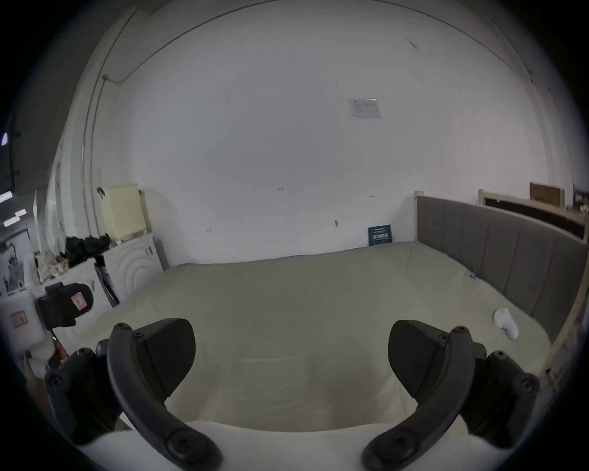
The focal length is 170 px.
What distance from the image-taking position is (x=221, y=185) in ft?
3.95

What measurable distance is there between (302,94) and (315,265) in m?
1.17

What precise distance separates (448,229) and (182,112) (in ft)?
6.85

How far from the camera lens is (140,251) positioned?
1.10 meters

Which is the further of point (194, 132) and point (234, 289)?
point (194, 132)

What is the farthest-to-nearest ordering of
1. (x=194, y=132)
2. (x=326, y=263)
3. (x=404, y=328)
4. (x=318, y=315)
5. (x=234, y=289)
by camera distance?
(x=194, y=132) → (x=326, y=263) → (x=234, y=289) → (x=318, y=315) → (x=404, y=328)

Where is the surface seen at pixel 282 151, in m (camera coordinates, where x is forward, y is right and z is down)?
(1.102, -0.086, -0.573)

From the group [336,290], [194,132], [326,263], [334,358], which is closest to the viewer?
[334,358]

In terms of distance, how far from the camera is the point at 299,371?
365mm

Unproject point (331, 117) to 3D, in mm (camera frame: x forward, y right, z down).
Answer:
(1005, 255, -812)

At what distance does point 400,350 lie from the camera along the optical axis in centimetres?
6.7

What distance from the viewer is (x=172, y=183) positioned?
124.0 cm

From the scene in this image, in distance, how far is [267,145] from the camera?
43.28 inches

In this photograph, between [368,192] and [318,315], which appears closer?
[318,315]

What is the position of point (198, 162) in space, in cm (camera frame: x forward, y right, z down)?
(117.1, -76.7, -58.6)

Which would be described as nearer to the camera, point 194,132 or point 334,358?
point 334,358

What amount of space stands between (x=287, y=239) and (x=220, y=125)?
1024 millimetres

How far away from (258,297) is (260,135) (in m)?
1.04

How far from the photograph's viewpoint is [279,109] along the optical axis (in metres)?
1.02

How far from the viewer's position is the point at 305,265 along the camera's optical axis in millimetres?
1019

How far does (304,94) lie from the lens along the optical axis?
3.195 feet

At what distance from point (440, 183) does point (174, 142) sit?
7.311ft

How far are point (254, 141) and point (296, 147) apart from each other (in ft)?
0.98
